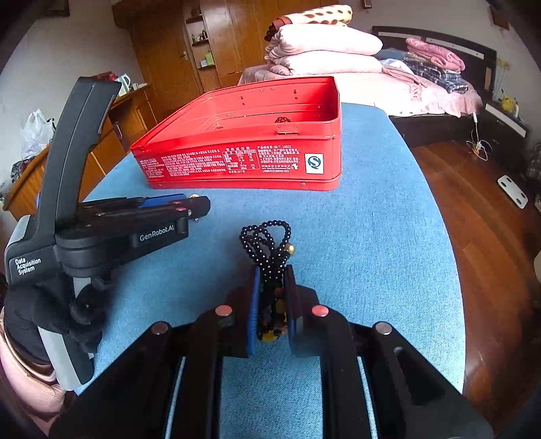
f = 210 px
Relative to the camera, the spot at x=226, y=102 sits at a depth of 0.355m.
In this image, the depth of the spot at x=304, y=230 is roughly 0.161m.
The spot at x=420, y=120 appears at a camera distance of 0.925m.
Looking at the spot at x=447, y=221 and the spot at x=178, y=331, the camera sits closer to the spot at x=178, y=331.
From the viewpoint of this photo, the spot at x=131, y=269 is 0.163m away.
